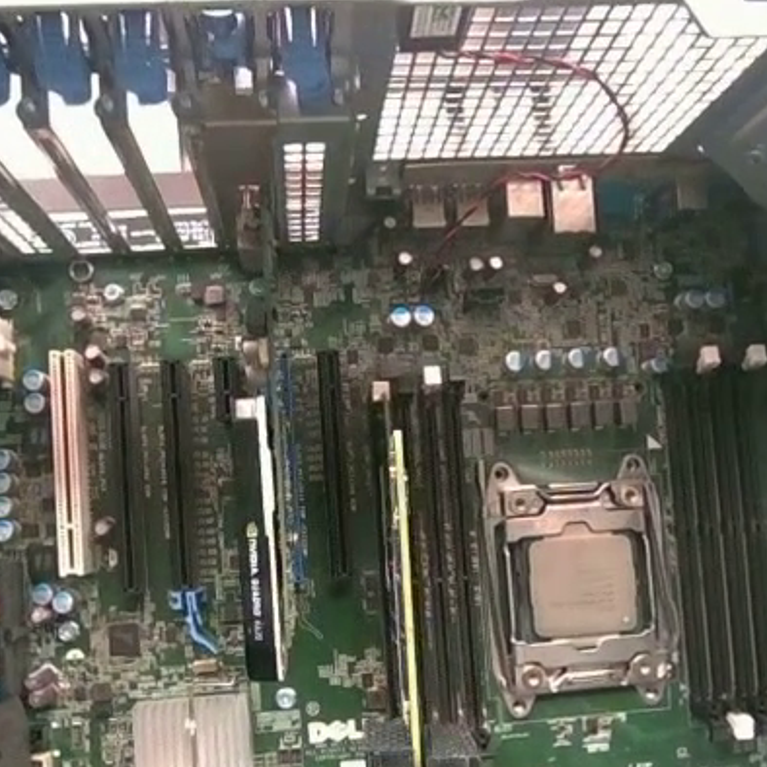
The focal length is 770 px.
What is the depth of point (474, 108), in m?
0.248
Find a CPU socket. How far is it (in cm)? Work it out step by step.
Pixel: (579, 608)
Edge pixels: (569, 483), (588, 690)
Apparent size = √((588 − 569)² + (690 − 483)²) = 208 px
True size ≈ 8.4 cm
Depth = focal length × true size ÷ apparent size = 770 × 8.4 ÷ 208 = 31.1 cm
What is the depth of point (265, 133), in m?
0.213
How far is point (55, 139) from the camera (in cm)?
21.3
